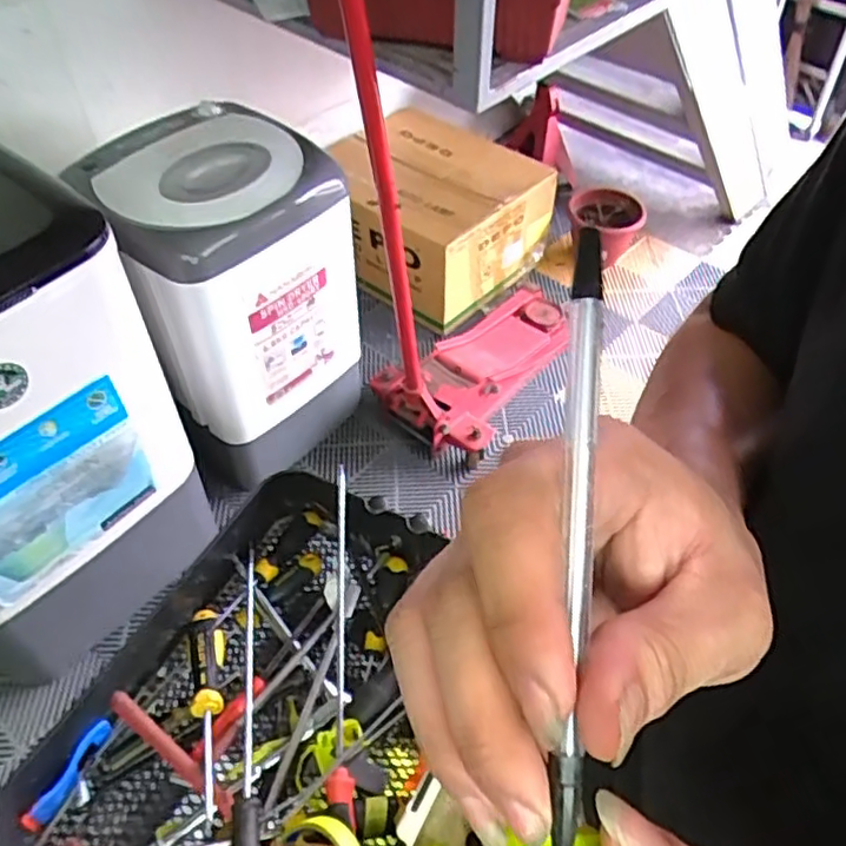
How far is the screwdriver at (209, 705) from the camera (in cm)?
68.1
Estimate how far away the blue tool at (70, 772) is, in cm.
65.1
